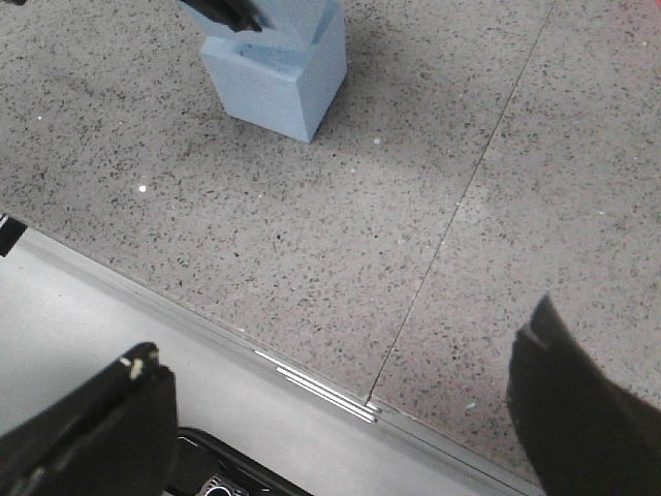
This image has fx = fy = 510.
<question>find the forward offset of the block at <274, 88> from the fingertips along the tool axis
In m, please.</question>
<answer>0.189 m.</answer>
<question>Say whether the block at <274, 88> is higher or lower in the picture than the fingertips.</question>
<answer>Higher.</answer>
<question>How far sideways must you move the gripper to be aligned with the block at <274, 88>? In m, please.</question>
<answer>Left: 0.033 m.</answer>
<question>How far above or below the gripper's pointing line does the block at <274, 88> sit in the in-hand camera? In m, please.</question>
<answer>Up: 0.049 m.</answer>
